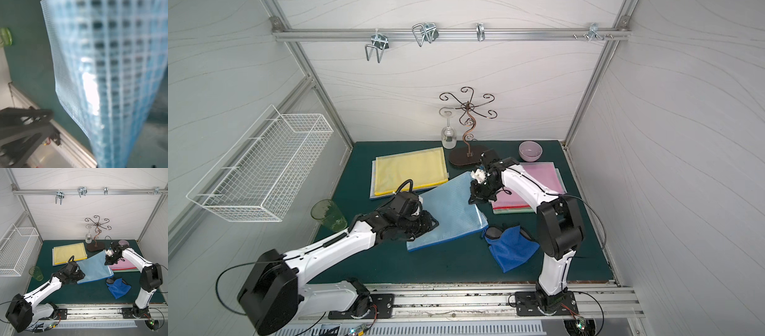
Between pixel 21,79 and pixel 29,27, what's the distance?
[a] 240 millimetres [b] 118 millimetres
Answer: a
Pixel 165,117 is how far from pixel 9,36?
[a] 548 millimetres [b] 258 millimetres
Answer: a
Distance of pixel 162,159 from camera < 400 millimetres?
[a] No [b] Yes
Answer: b
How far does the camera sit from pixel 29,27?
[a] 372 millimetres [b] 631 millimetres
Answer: a
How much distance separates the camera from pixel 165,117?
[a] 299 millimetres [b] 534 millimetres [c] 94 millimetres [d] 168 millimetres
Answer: d
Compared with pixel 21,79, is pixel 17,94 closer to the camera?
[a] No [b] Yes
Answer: a
